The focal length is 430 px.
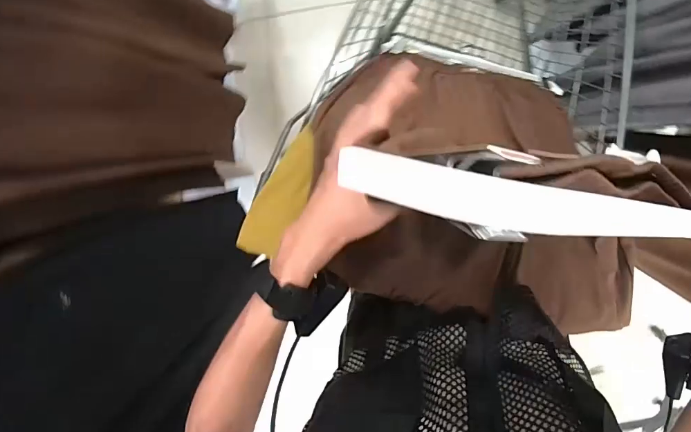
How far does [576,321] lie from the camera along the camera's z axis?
47.7 cm

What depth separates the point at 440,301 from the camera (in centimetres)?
46.9

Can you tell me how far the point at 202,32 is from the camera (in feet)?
2.749

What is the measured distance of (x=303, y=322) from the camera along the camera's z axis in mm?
400

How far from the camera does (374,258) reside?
18.48 inches

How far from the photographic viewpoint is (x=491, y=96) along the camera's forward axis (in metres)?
0.671

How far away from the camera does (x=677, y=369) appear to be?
0.921ft

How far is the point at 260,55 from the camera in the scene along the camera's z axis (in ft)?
4.505

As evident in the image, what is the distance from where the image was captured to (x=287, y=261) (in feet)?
1.166

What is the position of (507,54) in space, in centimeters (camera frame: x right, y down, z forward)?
(35.0, -36.7, 85.9)
